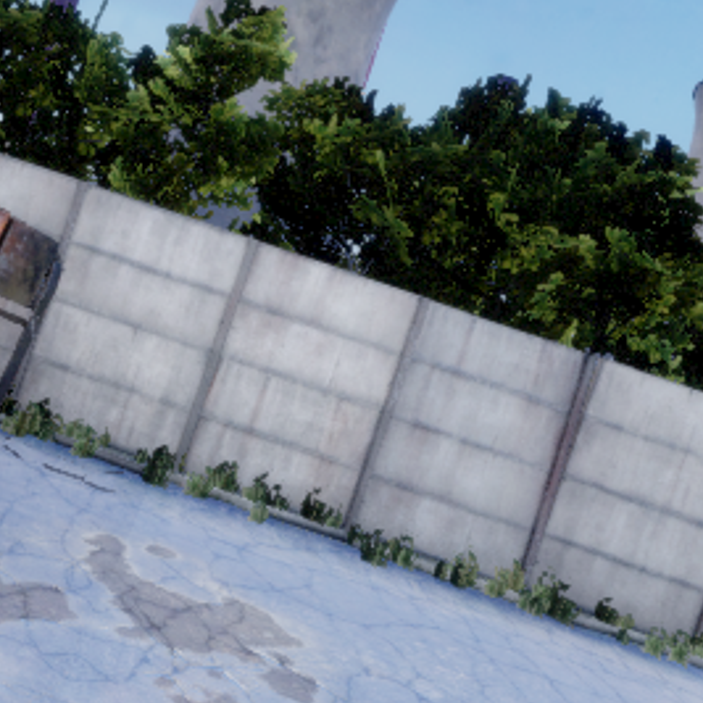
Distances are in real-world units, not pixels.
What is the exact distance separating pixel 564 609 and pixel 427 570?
6.40 ft

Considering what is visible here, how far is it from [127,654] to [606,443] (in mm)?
9133

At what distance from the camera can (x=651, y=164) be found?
1579 centimetres

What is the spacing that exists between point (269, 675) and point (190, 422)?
19.8 feet

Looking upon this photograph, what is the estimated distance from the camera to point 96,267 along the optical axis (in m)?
12.4

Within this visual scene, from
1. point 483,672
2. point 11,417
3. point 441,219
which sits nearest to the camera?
point 483,672

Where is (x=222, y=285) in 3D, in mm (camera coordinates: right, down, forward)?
(-2010, -1030, 12676)

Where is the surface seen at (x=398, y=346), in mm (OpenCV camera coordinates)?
(641, -126, 13193)

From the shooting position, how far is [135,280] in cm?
1249

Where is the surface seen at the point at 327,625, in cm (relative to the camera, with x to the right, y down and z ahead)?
(-31, 276, 892)

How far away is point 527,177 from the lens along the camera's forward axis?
18.6m

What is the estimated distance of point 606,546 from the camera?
45.5 feet

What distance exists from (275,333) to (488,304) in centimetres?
661

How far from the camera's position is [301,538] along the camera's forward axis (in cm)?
1183

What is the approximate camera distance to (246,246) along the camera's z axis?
12.7m

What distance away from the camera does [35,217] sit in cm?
1224

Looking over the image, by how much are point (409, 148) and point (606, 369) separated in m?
4.91

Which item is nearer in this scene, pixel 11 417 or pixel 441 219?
pixel 11 417

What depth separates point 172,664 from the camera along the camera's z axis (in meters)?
6.67

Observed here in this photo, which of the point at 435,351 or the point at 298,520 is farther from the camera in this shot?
the point at 435,351

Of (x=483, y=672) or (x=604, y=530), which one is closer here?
(x=483, y=672)

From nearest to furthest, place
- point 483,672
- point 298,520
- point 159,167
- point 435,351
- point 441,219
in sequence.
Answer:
point 483,672 → point 298,520 → point 435,351 → point 159,167 → point 441,219

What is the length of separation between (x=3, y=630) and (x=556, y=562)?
957cm
